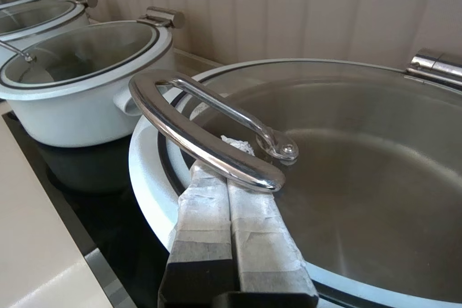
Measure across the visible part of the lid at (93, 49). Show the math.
Actual size ≈ 28.7 cm
Endpoints: (0, 81), (156, 29)
Size in pixels = √((156 - 0)² + (81 - 29)²) = 164 px
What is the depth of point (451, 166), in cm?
26.5
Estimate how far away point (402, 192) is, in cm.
27.3
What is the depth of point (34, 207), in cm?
41.1
